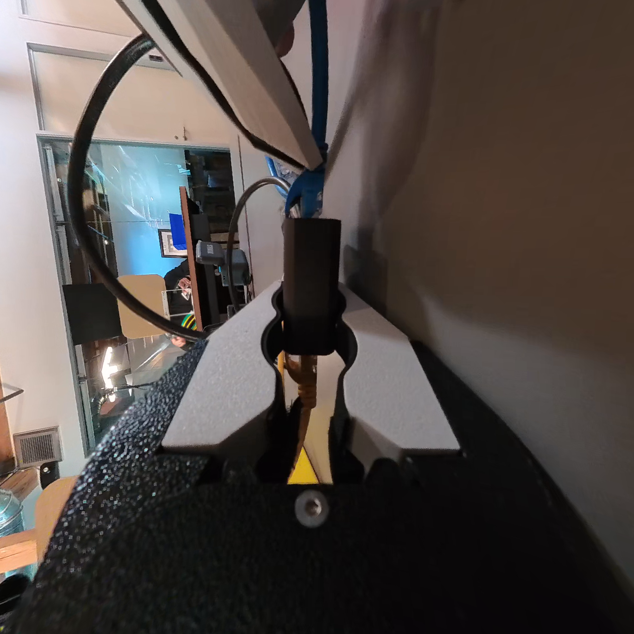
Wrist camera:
[request] depth check: the spot at pixel column 21, row 545 beyond the spot at pixel column 5, row 596? Return a boolean.
[reply] true
[request] If I drew a straight line from the spot at pixel column 310, row 303 to the spot at pixel column 62, row 423, how long would it be? Answer in m. Number only.
[reply] 4.47
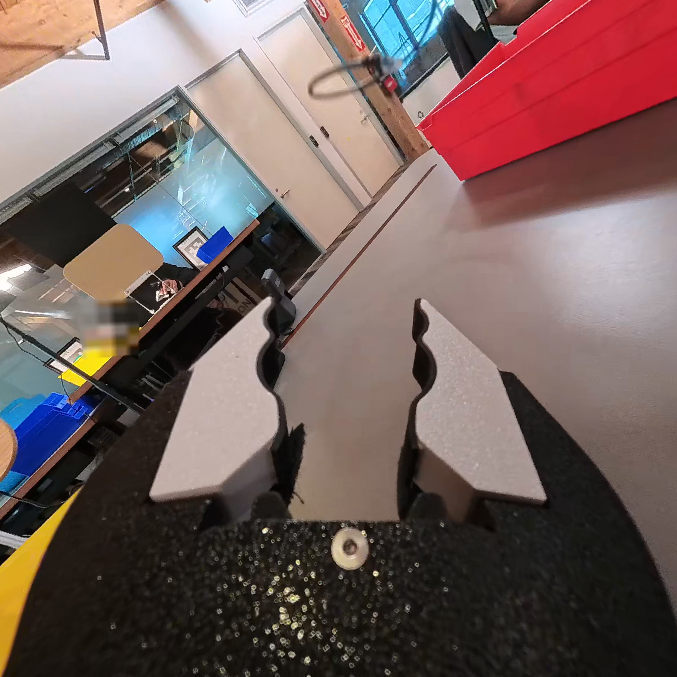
[request] depth check: the spot at pixel column 65, row 300 beyond the spot at pixel column 218, row 200? Return a boolean.
[reply] false
[request] If I drew a straight line from the spot at pixel column 625, row 149 to the spot at pixel column 501, row 352, how long would it be? Answer in m. Number only.
[reply] 0.22
